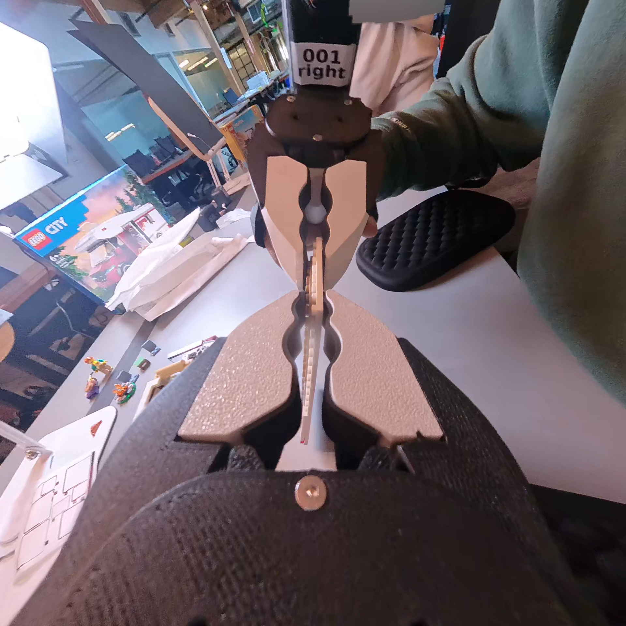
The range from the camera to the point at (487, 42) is 25.8 cm.
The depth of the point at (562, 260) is 19.6 cm.
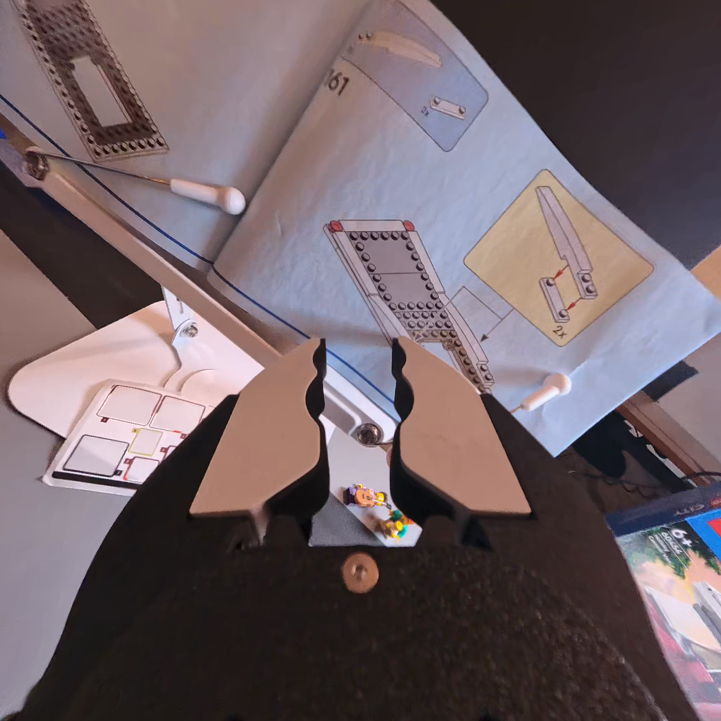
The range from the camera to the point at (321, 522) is 26.7 cm.
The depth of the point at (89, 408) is 21.8 cm.
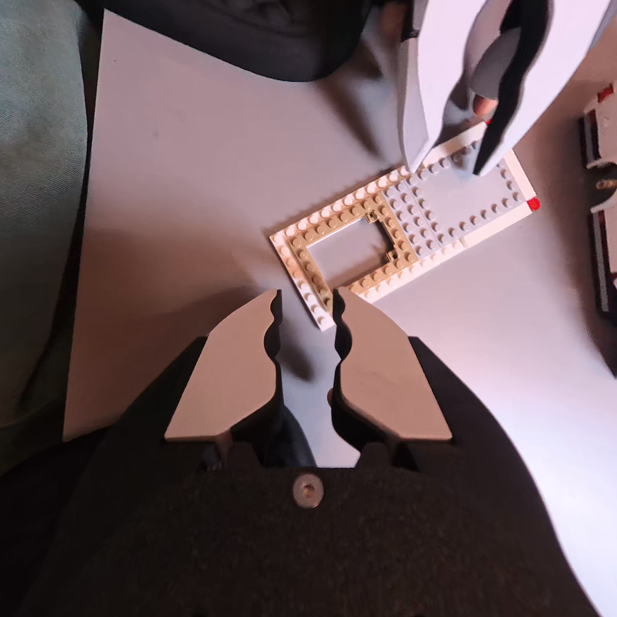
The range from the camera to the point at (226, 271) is 15.5 cm.
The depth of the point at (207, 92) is 15.5 cm.
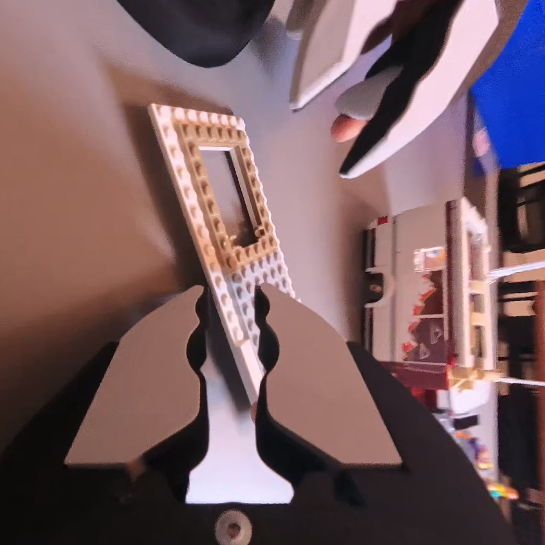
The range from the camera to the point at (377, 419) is 7.1 cm.
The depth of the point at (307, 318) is 10.6 cm.
